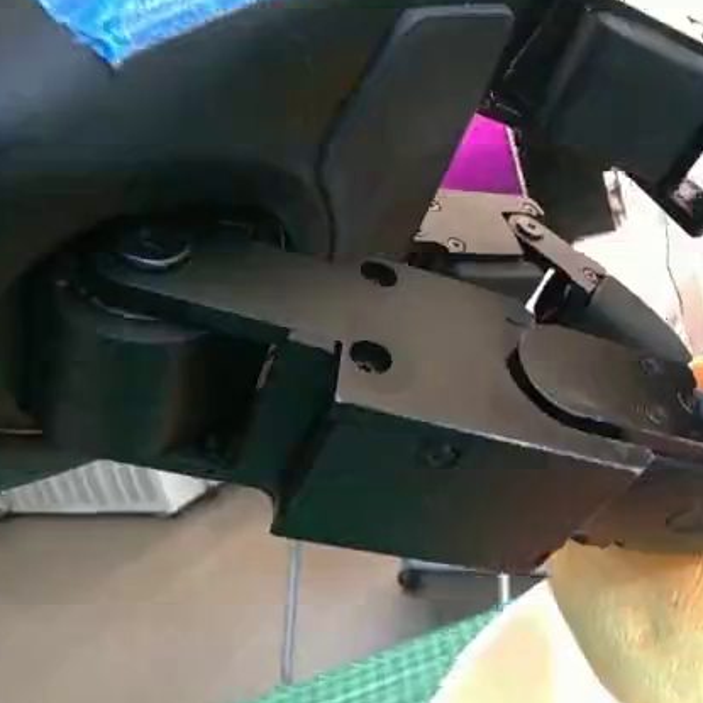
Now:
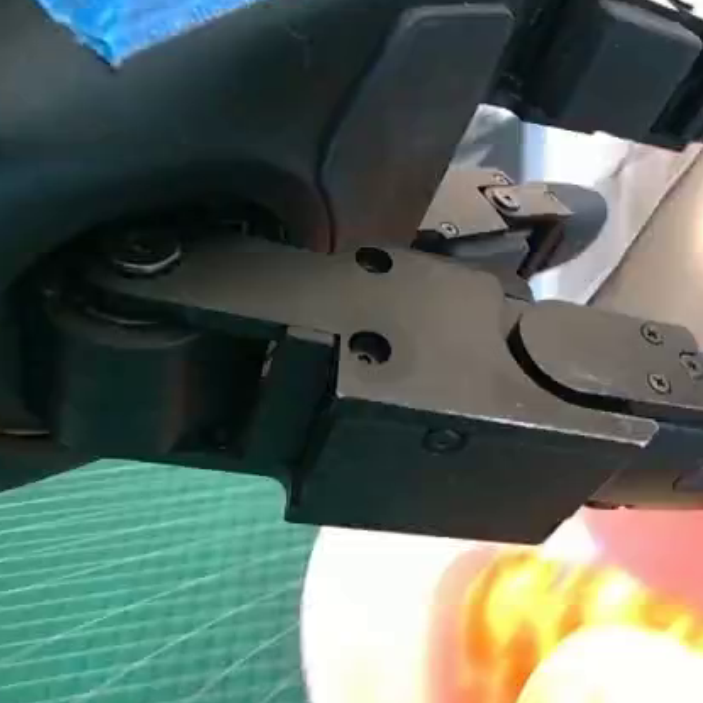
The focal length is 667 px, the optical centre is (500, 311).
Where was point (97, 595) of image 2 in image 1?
out of view
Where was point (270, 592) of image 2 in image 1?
out of view
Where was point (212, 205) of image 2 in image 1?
on the gripper
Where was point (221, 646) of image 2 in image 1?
out of view
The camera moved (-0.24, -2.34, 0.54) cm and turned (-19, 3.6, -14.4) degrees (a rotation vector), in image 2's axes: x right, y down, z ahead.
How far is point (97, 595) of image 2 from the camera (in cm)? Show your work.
Same point in image 1: out of view, so can't triangulate
Depth by eye ≈ 30.4 cm
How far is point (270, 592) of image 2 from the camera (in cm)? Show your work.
Same point in image 1: out of view, so can't triangulate
Depth by eye ≈ 30.5 cm
